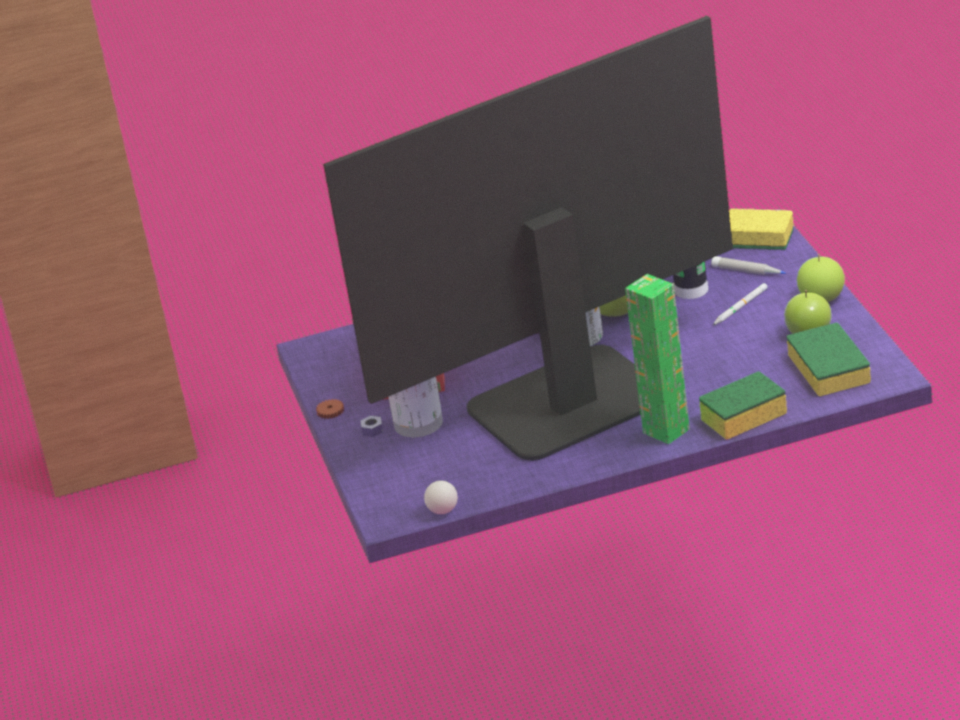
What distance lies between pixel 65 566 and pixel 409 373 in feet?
5.052

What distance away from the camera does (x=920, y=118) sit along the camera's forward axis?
17.898 feet

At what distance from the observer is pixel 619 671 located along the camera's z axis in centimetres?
407.2

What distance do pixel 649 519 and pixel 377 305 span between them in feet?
4.643

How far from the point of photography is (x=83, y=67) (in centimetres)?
430.1

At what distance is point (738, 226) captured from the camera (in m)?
3.560

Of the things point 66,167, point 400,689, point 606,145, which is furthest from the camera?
point 66,167

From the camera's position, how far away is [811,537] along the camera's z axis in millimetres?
4295

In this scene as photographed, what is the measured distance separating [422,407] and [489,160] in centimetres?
36.0

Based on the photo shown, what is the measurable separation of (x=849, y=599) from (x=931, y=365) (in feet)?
2.240

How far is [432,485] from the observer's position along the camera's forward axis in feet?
10.256

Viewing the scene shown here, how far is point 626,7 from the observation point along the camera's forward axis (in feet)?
20.032

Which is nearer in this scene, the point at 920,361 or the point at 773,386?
the point at 773,386

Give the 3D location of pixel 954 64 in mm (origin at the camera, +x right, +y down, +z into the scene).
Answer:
(1029, -641, 5640)

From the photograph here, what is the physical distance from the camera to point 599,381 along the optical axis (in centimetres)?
332.0

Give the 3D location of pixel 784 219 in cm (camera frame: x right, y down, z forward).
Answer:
(41.7, -19.2, 355.9)

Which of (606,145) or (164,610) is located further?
(164,610)
